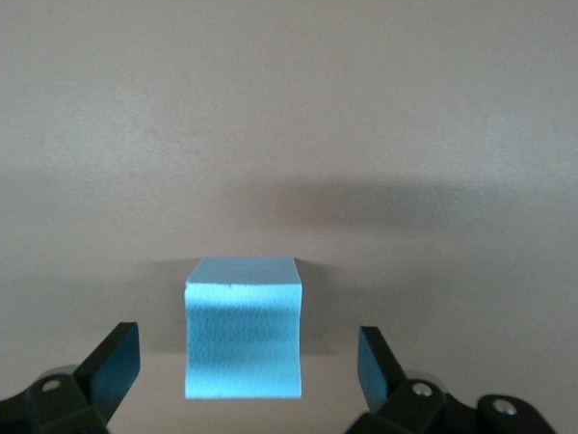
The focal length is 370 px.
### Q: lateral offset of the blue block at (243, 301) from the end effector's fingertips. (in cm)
0.4 to the left

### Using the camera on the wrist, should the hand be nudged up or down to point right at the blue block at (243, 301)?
up

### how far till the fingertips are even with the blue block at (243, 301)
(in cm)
1.9

